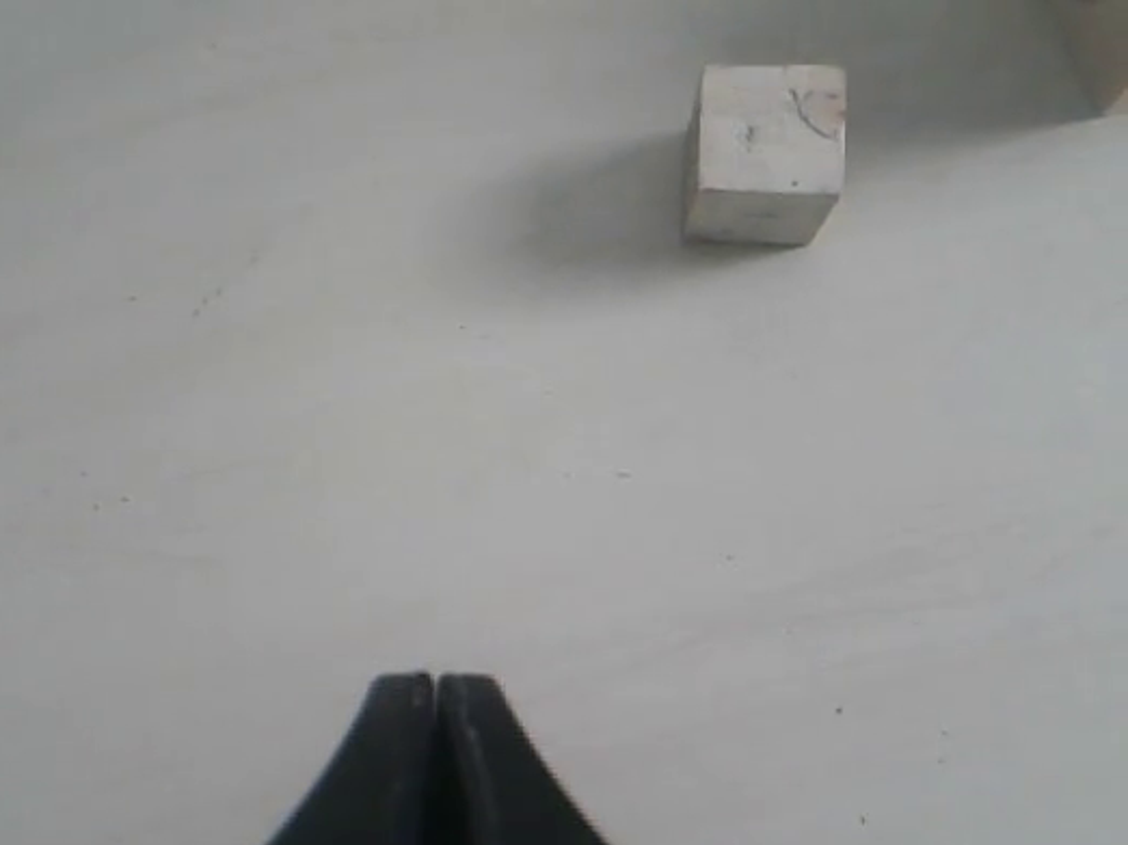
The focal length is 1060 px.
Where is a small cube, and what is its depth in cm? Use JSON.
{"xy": [766, 139], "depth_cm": 30.6}
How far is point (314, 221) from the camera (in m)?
0.361
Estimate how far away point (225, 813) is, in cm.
32.5
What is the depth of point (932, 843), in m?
0.300
